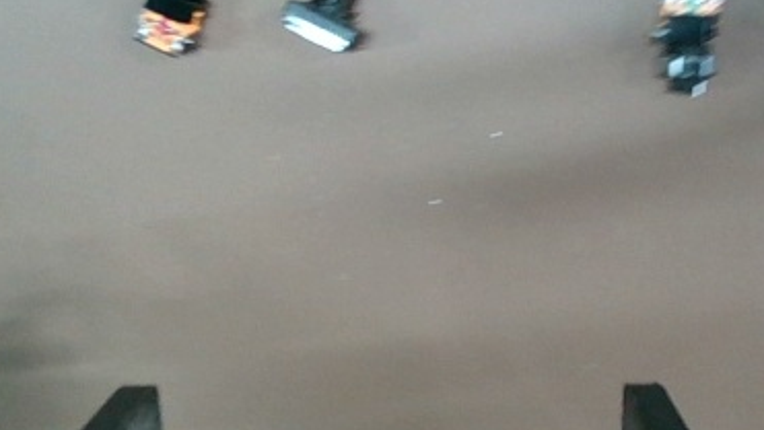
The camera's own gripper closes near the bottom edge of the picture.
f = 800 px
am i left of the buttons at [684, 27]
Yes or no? Yes
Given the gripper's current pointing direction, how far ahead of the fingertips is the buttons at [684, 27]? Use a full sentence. In the pointing direction, the distance still to close between the jaws and the buttons at [684, 27] is 35.7 centimeters.
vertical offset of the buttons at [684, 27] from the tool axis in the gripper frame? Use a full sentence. In gripper coordinates, the vertical correction needed to align with the buttons at [684, 27] is 8.0 centimeters up.
